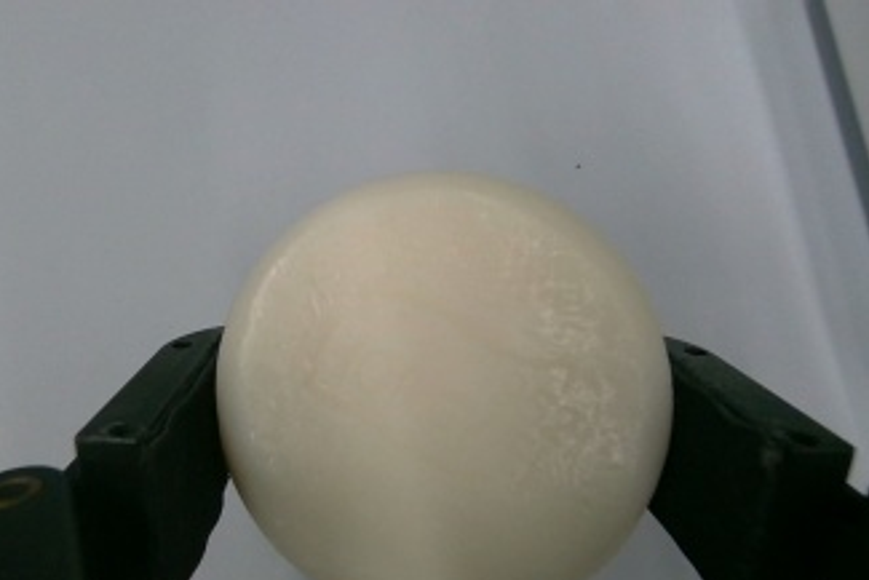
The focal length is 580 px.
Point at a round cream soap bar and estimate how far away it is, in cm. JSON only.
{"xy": [445, 375], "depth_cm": 6.4}
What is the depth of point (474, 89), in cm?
14.4
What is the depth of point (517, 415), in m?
0.06
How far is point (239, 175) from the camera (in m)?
0.14
